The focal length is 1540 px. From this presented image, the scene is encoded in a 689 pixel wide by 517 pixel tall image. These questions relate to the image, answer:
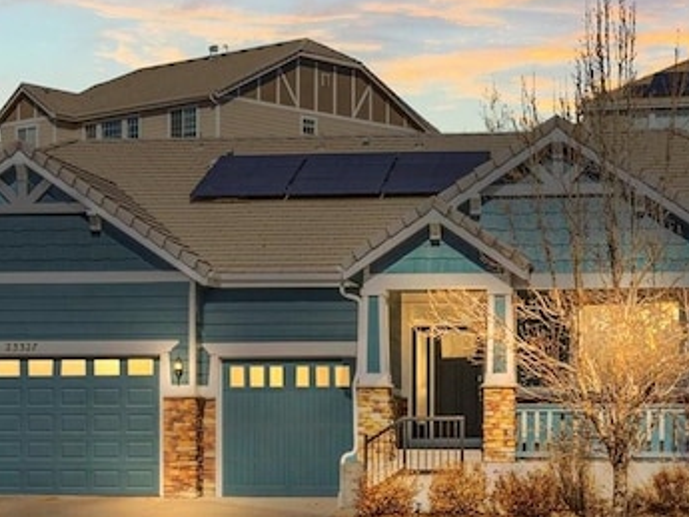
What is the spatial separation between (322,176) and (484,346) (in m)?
6.79

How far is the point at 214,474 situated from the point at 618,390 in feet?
29.1

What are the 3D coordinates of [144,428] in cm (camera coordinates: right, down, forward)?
(-355, 302, 2733)

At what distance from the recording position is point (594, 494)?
23.7 meters

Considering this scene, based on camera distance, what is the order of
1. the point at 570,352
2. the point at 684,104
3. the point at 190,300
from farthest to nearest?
1. the point at 684,104
2. the point at 190,300
3. the point at 570,352

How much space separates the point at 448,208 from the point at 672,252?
3769 millimetres

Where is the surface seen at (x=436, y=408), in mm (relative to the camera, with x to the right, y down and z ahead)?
(1725, 2814, 28991)

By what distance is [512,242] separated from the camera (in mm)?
26286

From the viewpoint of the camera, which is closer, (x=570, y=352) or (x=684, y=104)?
(x=570, y=352)

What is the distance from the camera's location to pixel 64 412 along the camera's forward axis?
27.5 metres

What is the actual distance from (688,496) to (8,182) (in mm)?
12979

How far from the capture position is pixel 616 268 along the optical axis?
21933 mm

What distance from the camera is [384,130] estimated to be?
6581cm

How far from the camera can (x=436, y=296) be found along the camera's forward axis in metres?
26.8

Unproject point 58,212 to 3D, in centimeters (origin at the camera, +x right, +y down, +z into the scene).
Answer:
(-509, -82, 2749)

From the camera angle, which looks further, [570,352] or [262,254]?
[262,254]

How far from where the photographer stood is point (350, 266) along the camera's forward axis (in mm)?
25775

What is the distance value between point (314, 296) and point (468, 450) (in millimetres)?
4157

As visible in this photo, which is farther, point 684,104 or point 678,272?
point 684,104

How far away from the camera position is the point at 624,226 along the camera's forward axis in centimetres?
2493

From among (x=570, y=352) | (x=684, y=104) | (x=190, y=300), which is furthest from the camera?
(x=684, y=104)

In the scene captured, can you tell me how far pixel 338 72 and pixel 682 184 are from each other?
36824mm

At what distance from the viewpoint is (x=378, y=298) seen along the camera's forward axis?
26005 millimetres
